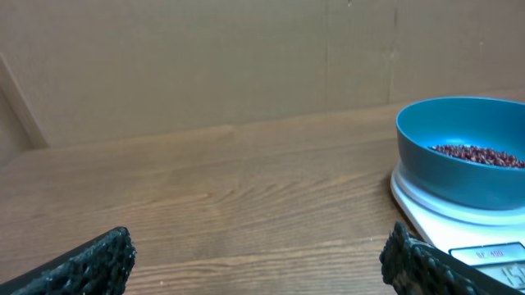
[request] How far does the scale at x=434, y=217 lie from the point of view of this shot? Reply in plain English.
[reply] 285 mm, roughly.
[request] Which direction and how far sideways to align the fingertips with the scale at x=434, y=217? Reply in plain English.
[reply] From here, 185 mm right.
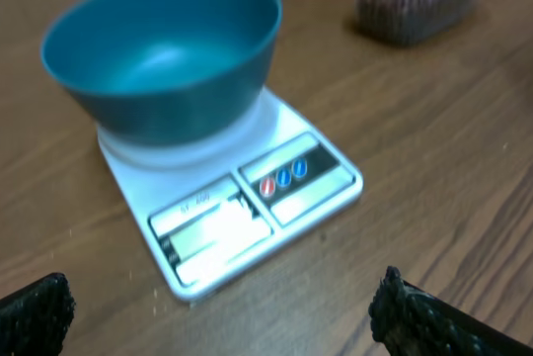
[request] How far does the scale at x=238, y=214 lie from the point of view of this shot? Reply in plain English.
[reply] 219 mm, roughly.
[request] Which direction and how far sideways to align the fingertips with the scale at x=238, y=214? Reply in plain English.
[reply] From here, 7 mm right.
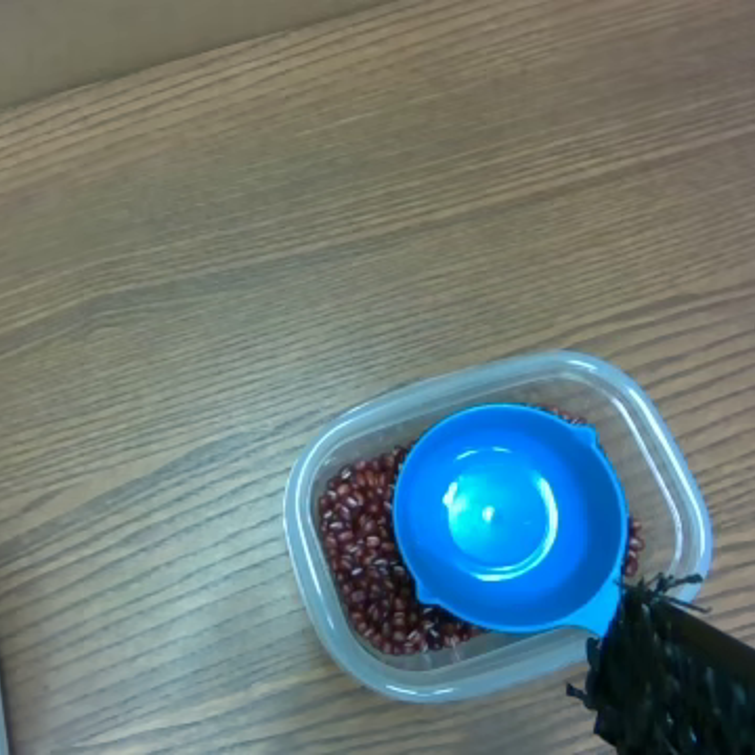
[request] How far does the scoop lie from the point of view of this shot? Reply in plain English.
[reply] 290 mm, roughly.
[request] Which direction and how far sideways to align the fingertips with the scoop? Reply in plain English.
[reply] From here, 96 mm right.
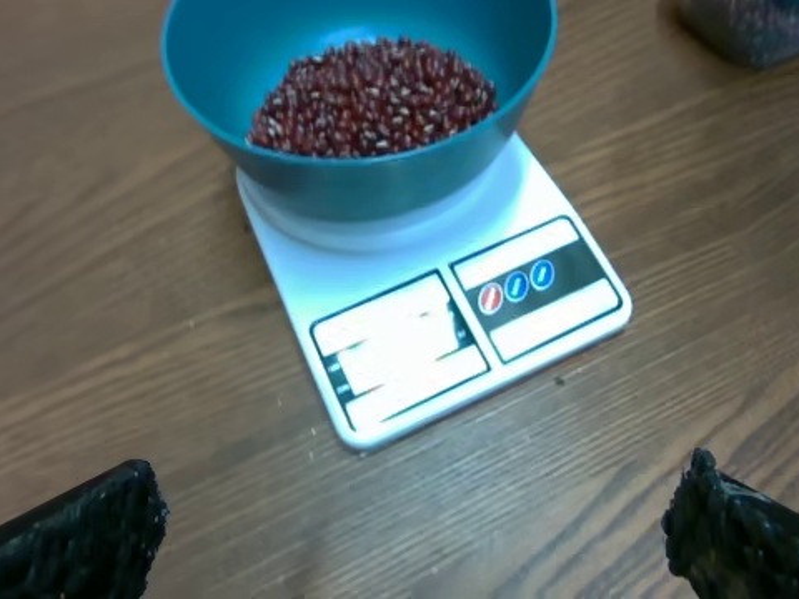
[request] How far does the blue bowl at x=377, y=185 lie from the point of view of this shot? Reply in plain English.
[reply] 208 mm, roughly.
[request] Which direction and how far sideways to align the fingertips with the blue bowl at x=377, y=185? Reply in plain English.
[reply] From here, 18 mm left.
